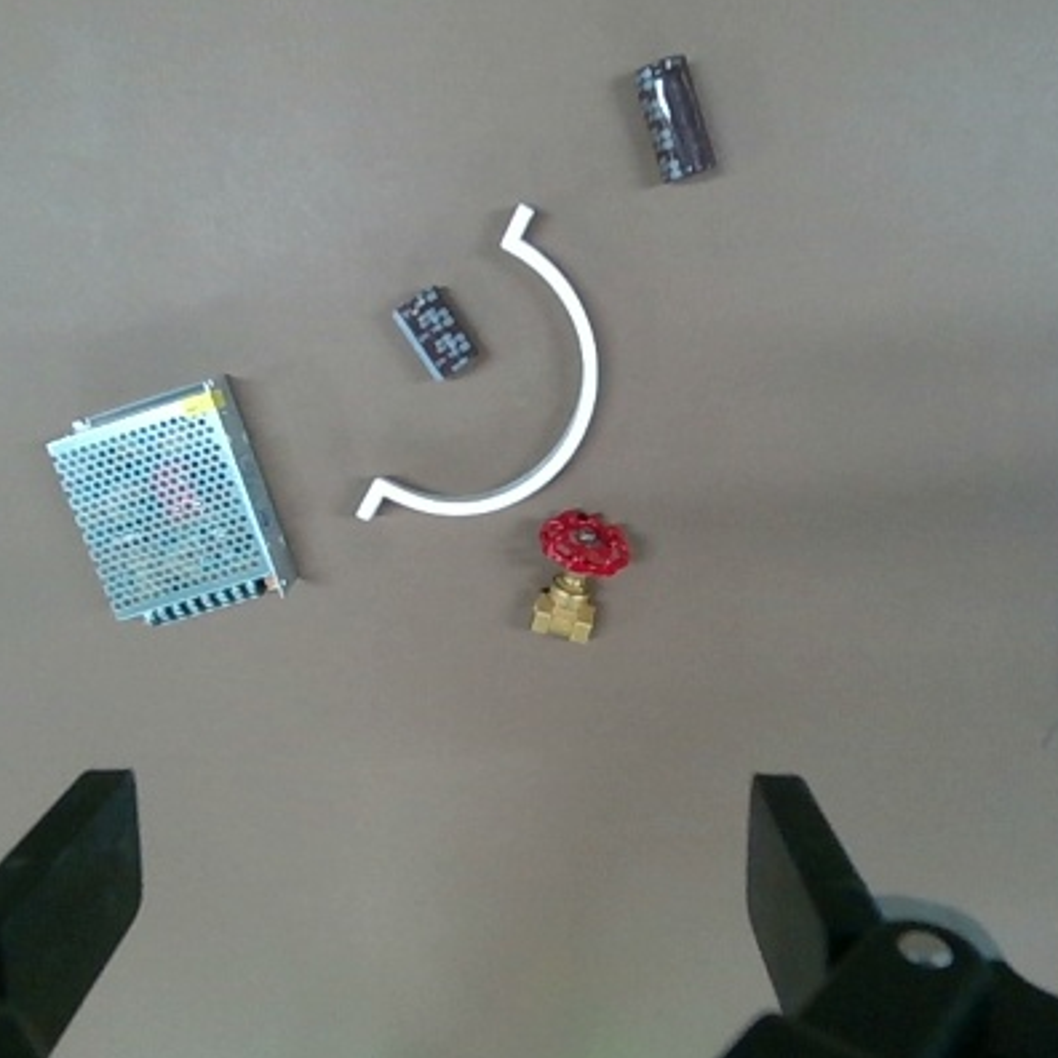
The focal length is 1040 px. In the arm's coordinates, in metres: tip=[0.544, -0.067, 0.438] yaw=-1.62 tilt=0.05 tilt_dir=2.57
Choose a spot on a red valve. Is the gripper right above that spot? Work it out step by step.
Red valve: pixel (581, 541)
Going straight down, the gripper lands at: (511, 442)
Offset right in the image ~ 0.039 m
Offset up in the image ~ -0.052 m
Image right, in the arm's axes = (cos(yaw), sin(yaw)) = (cos(-1.62), sin(-1.62)) = (-0.049, -0.999)
Image up, in the arm's axes = (-sin(yaw), cos(yaw)) = (0.999, -0.049)
Move = offset right * image right + offset up * image up = 0.039 * (-0.049, -0.999) + (-0.052) * (0.999, -0.049) = (-0.054, -0.036) m
Goal = tip + move = (0.544, -0.067) + (-0.054, -0.036) = (0.490, -0.103) m
Length of the move = sqrt((-0.054)**2 + (-0.036)**2) = 0.065 m
Lined up (within 0.02 m)? 0.065 >= 0.02, so no
